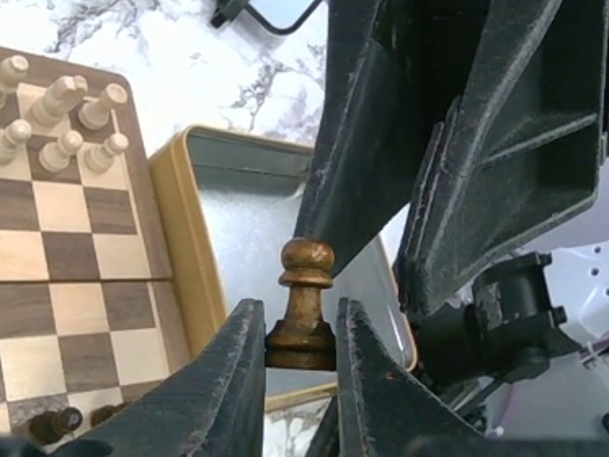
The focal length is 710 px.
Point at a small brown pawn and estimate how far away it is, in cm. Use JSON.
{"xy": [302, 338], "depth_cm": 14.0}
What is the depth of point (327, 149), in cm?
16.5
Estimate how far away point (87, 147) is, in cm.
42.0
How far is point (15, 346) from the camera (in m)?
0.34
